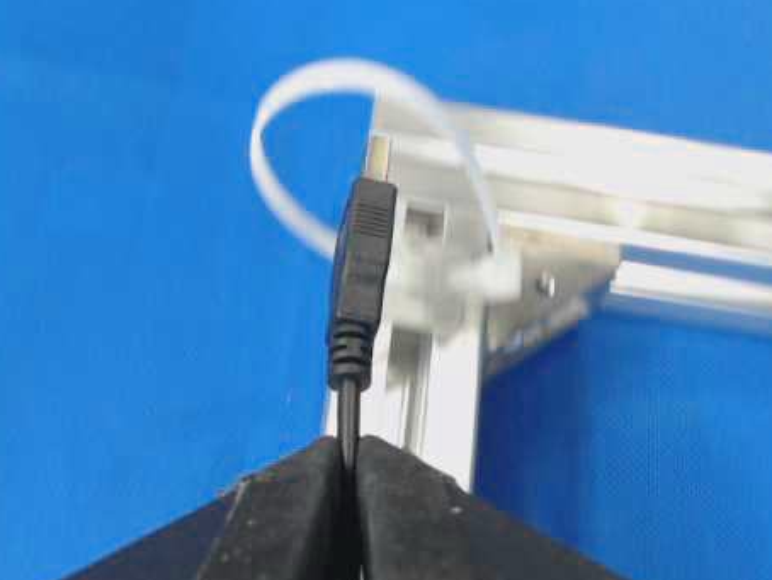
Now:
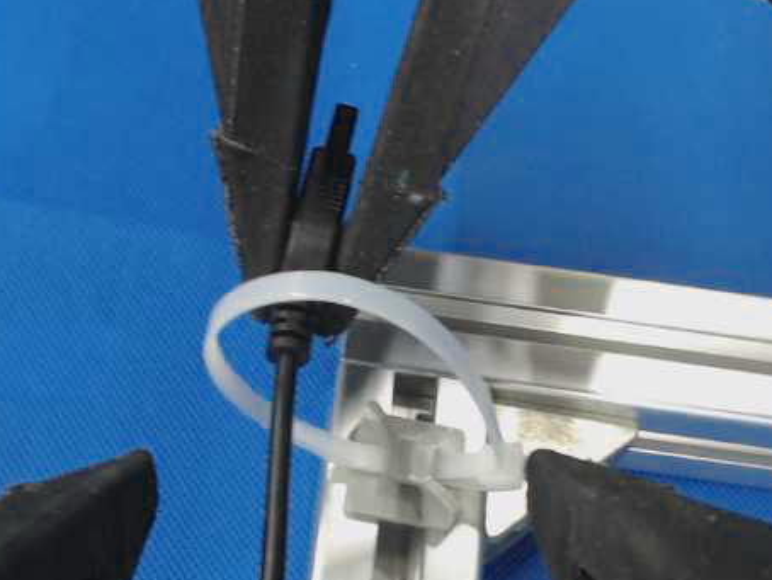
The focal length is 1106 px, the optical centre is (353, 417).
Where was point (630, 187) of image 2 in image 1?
[616, 67]
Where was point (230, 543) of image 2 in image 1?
[258, 360]
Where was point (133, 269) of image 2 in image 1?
[169, 127]
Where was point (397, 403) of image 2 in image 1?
[408, 231]
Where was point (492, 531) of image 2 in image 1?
[490, 339]
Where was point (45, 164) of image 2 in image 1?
[87, 34]
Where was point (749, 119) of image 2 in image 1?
[724, 11]
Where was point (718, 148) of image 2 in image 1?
[696, 35]
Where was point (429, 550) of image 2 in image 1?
[436, 348]
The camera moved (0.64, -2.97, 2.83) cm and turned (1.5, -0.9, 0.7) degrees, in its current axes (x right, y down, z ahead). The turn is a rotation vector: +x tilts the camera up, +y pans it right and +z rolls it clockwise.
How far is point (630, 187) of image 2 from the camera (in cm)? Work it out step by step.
Match in image 1: (616, 67)
Lens distortion: small
With the camera's turn undone = (616, 67) rotated by (-1.5, 0.9, -0.7) degrees = (628, 94)
Shift in y = 94 - 187 = -93 px
Pixels from centre = 94 - 417 = -323 px
Depth = (focal length * move down - pixels from centre * move ahead) / shift = (1106 * (-2.97) - (-323) * 2.83) / (-93) = (-3284.82 - (-914.09)) / (-93) = -2370.73 / (-93) = 25.5 cm
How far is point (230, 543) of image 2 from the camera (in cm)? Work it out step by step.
Match in image 1: (258, 360)
Lens distortion: small
With the camera's turn undone = (258, 360) rotated by (-1.5, 0.9, -0.7) degrees = (275, 390)
Shift in y = 390 - 543 = -153 px
Pixels from centre = 390 - 417 = -27 px
Depth = (focal length * move down - pixels from centre * move ahead) / shift = (1106 * (-2.97) - (-27) * 2.83) / (-153) = (-3284.82 - (-76.41)) / (-153) = -3208.41 / (-153) = 21.0 cm
